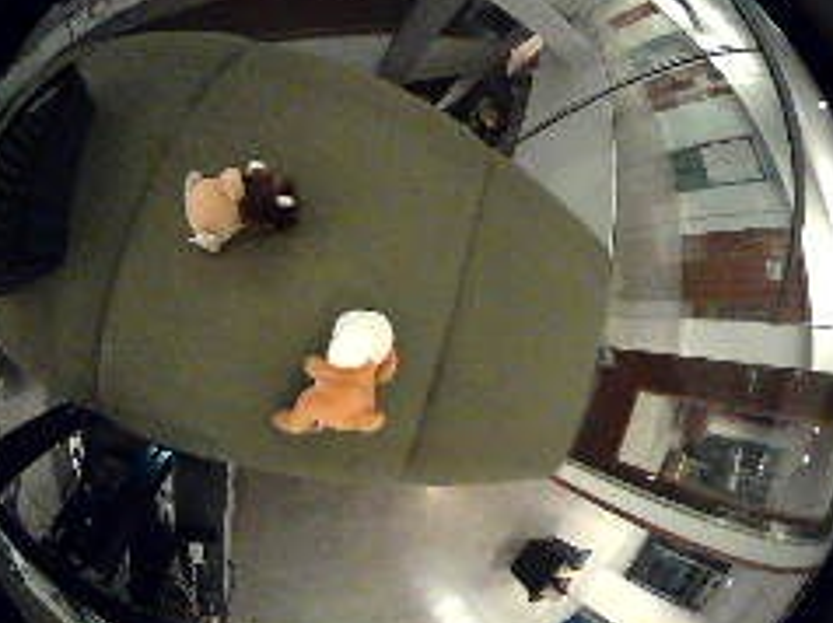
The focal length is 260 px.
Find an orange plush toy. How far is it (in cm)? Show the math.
Location: (362, 365)
Edges: (336, 320), (336, 428)
Span in pixels = 428 - 320 = 108 px
Physical span ≈ 13.8 cm
Distance = focal length * physical span / span in pixels = 260 * 13.8 / 108 = 33.2 cm
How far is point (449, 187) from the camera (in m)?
0.456
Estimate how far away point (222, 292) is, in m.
0.324
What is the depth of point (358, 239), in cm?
39.7
